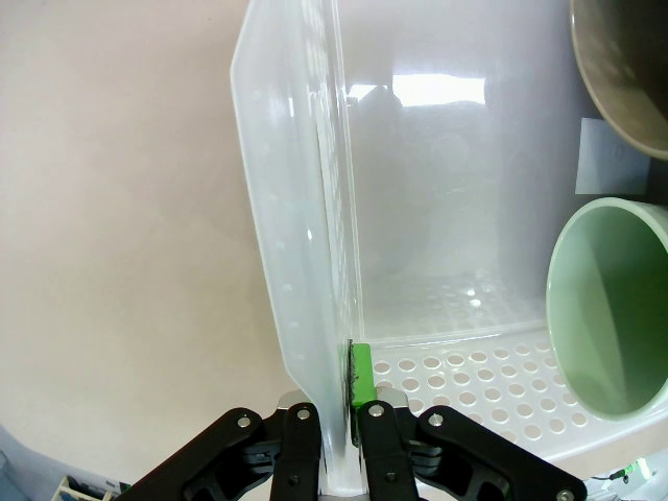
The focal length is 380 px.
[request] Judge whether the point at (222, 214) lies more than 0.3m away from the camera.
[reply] nope
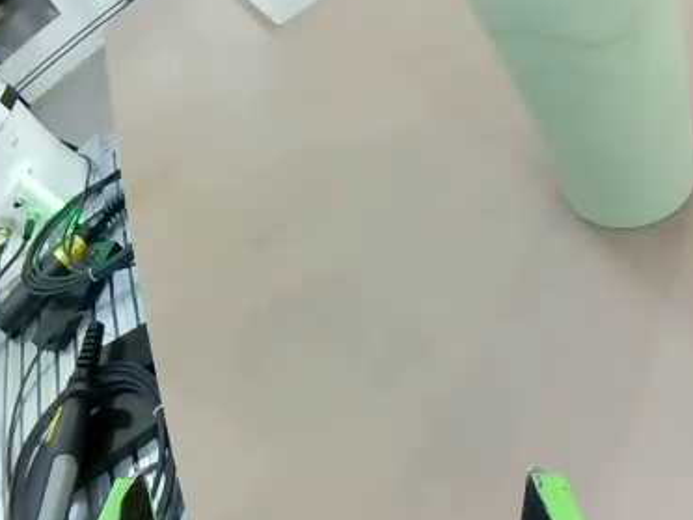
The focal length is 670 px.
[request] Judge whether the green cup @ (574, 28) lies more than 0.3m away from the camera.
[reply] nope
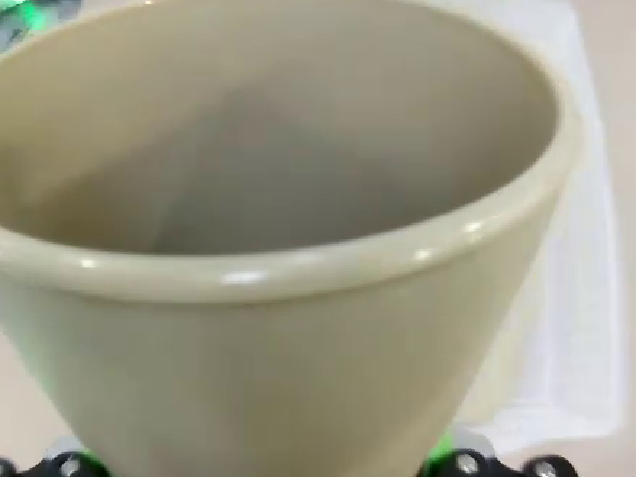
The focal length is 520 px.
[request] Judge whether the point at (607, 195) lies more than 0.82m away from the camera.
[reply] nope
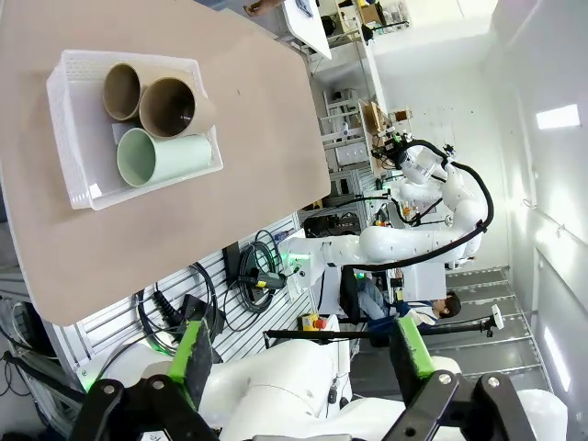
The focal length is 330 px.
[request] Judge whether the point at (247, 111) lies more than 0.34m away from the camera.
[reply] yep
